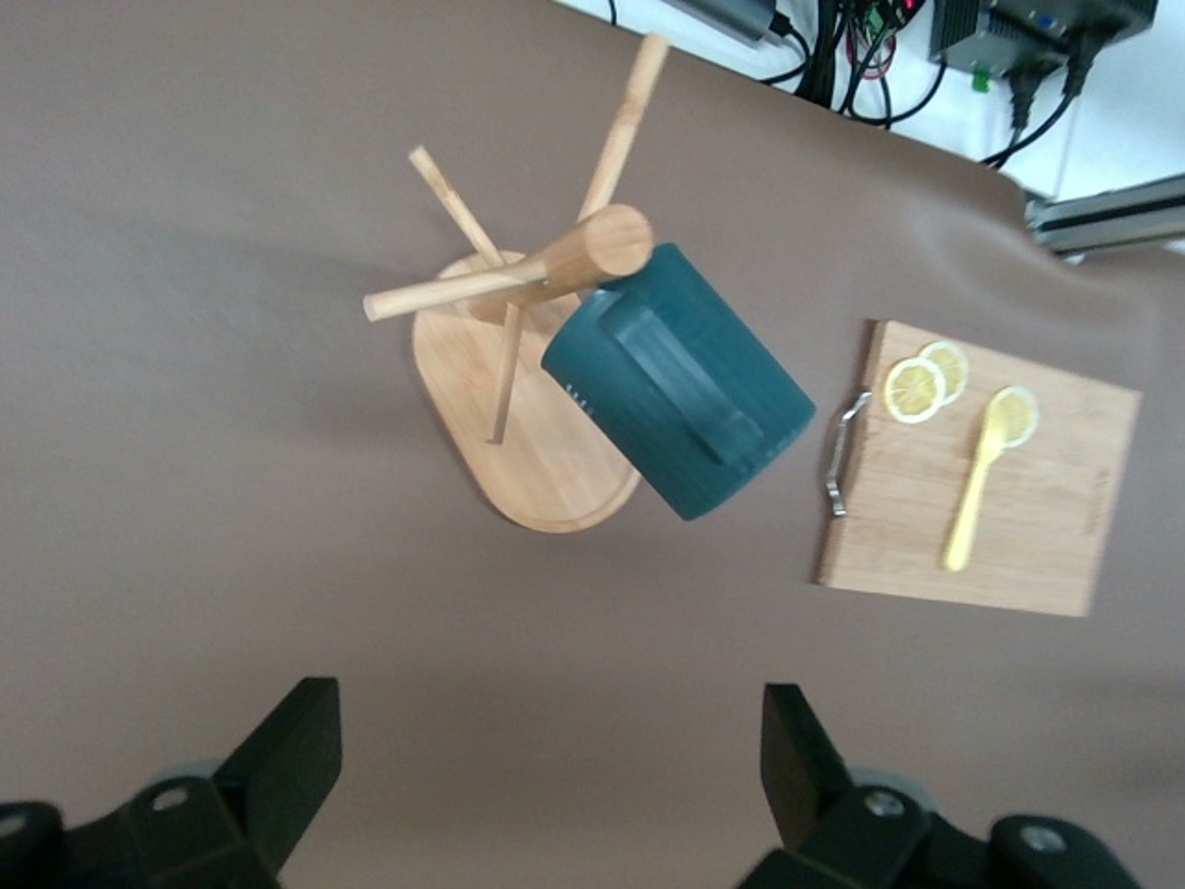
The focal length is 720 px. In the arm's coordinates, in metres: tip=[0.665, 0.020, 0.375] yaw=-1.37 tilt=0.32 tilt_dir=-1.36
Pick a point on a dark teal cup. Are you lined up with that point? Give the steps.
Dark teal cup: at (660, 362)
Going straight down, the gripper lands at: (419, 499)
Offset right in the picture ~ 0.068 m
Offset up in the picture ~ 0.086 m
Picture right, in the arm's axes = (cos(yaw), sin(yaw)) = (cos(-1.37), sin(-1.37)) = (0.199, -0.980)
Picture up, in the arm's axes = (-sin(yaw), cos(yaw)) = (0.980, 0.199)
Move = offset right * picture right + offset up * picture up = 0.068 * (0.199, -0.980) + 0.086 * (0.980, 0.199) = (0.098, -0.050) m
Target = tip + move = (0.665, 0.020) + (0.098, -0.050) = (0.763, -0.030) m
Distance to move = sqrt(0.098**2 + (-0.050)**2) = 0.110 m
Lined up (within 0.02 m)? 0.110 >= 0.02, so no
